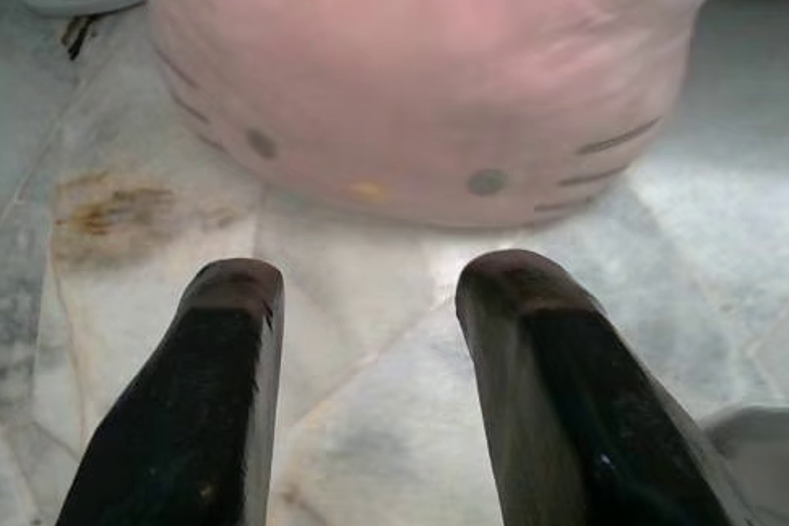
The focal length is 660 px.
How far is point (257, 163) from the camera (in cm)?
59.2
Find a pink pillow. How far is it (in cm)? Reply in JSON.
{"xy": [455, 26], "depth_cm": 40.9}
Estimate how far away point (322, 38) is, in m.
0.433
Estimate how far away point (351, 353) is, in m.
0.662
